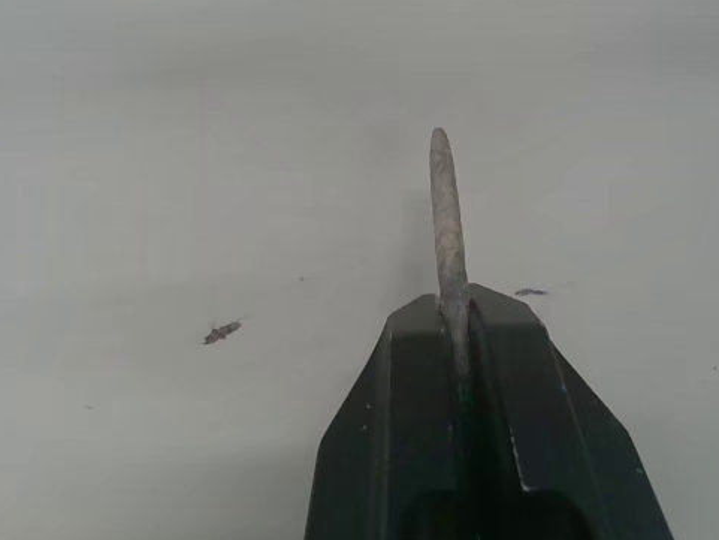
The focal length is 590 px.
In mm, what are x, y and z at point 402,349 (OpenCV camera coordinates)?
(5, 10, 73)

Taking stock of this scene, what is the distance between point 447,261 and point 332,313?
0.121 ft

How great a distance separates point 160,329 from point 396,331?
70 millimetres

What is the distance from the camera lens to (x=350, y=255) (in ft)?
0.427

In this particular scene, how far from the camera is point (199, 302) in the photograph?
13.0 cm

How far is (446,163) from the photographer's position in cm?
12.5

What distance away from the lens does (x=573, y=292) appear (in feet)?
0.393

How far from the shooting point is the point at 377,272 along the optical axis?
0.417ft

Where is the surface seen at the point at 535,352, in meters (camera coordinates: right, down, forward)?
(0.021, 0.010, 0.071)

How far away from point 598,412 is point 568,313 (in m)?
0.055

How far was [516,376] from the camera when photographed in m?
0.068

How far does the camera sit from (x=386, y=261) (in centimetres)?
12.8

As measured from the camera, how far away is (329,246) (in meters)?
0.132

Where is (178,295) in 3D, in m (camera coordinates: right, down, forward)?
(-0.039, 0.005, 0.132)

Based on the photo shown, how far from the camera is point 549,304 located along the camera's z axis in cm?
11.9

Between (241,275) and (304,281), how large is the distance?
14 millimetres
